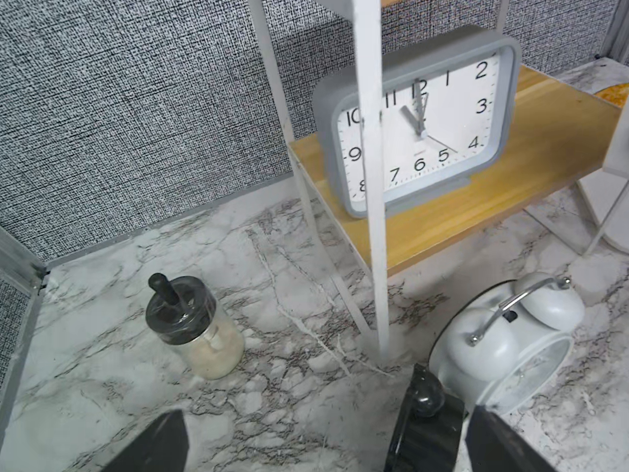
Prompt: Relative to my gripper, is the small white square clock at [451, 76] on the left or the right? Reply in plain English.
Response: To center on the small white square clock at [451, 76], the arm must translate right.

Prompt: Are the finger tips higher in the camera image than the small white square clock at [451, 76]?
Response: No.

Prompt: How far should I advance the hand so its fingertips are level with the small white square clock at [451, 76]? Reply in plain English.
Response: Measured along the approach axis, the fingertips are short of the small white square clock at [451, 76] by 19 cm.

